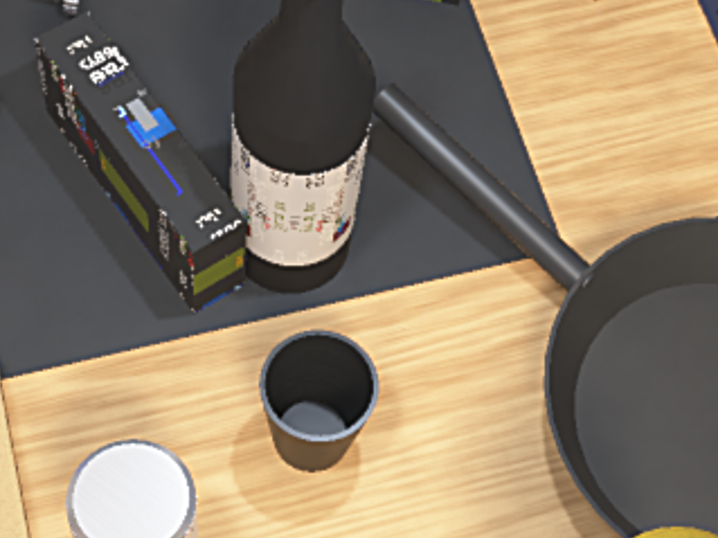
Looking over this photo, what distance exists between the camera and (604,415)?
0.979m

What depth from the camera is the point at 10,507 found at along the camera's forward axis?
2.950 ft

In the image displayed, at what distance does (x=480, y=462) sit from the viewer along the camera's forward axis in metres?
0.963

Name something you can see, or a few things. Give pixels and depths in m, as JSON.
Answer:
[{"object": "bottle", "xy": [302, 120], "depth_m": 0.827}]

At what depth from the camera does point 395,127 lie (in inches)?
38.93

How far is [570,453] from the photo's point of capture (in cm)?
93.6

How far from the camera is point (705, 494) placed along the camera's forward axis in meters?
0.962

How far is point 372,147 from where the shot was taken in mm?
1054
